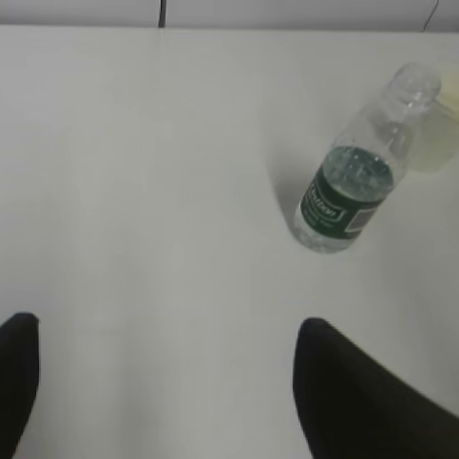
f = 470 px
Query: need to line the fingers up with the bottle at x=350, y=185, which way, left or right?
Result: right
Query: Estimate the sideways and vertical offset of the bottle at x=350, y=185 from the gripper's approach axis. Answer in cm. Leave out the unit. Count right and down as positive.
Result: 13.7, 3.6
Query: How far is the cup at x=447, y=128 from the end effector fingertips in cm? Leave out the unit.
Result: 44.1
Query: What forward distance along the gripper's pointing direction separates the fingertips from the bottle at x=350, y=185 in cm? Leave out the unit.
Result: 24.1
